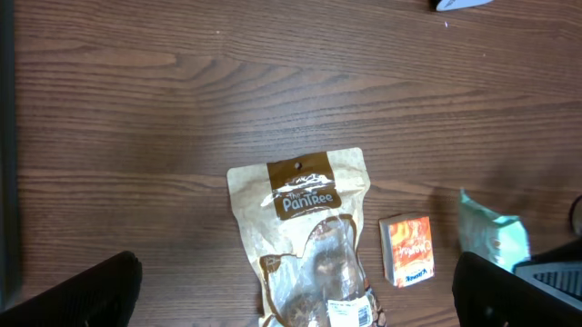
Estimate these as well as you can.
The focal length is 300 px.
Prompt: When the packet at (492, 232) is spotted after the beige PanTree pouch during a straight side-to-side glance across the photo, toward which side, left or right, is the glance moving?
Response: right

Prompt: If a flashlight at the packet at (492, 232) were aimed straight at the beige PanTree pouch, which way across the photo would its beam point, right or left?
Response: left

